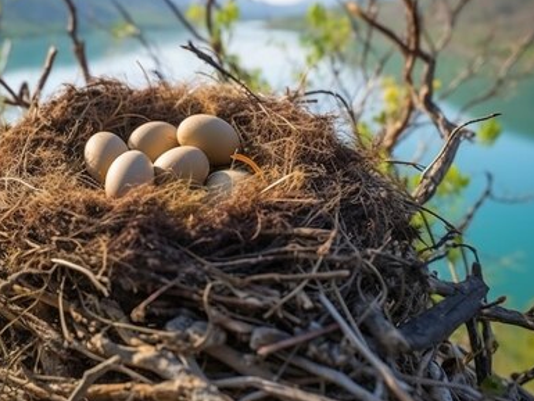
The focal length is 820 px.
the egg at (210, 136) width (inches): 1.4
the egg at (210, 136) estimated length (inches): 2.5
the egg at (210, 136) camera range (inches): 32.9
